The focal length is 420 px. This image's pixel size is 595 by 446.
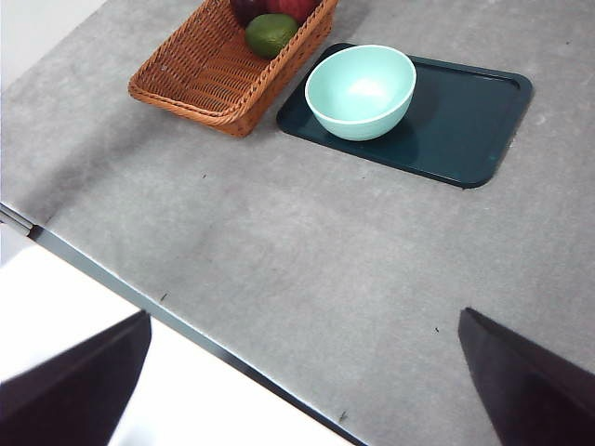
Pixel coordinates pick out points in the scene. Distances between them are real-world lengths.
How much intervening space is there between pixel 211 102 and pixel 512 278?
1.387 ft

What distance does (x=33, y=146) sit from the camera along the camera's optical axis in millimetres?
626

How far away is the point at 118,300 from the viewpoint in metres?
0.451

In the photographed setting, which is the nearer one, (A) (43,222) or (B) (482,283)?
(B) (482,283)

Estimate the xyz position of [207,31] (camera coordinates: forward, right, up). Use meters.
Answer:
(0.603, -0.139, 0.273)

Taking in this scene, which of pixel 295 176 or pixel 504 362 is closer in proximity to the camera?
pixel 504 362

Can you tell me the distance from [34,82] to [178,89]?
1.035 feet

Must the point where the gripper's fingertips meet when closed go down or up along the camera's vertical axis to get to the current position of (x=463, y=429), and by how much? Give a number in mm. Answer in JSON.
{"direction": "down", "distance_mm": 128}

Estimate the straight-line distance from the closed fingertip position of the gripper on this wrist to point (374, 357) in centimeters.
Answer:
26.0

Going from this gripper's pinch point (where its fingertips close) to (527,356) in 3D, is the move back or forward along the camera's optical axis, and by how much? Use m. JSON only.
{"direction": "back", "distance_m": 0.032}

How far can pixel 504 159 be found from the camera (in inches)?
17.01

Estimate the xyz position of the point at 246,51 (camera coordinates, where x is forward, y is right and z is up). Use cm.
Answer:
(60.9, -8.4, 24.7)

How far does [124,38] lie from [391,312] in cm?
65.6

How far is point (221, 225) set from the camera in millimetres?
470

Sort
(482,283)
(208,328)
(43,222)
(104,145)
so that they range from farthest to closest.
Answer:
1. (104,145)
2. (43,222)
3. (208,328)
4. (482,283)

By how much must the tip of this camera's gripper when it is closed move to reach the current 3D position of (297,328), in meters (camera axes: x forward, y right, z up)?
(0.266, -0.008, -0.069)

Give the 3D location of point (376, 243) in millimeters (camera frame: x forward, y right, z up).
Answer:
(415, 71, -22)

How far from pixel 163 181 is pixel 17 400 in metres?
0.476

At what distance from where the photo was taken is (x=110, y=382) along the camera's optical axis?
3.99 inches

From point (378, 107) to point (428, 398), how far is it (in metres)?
0.321

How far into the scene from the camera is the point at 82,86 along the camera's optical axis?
0.679 m

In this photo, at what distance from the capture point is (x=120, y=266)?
1.552 ft

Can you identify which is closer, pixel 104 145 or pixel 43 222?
pixel 43 222

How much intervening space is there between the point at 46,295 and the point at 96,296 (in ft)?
0.216

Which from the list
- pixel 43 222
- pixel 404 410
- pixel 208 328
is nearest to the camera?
pixel 404 410

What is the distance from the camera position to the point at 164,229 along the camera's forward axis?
486 mm

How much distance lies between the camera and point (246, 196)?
484 mm
